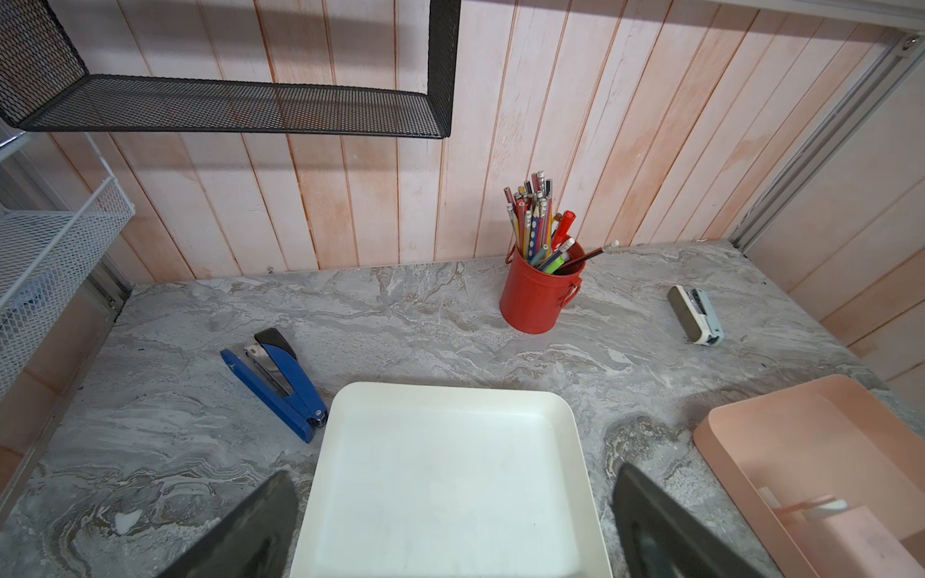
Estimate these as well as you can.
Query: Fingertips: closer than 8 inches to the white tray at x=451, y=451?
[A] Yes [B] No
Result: B
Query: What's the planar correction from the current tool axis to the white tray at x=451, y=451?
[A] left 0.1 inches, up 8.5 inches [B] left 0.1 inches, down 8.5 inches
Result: B
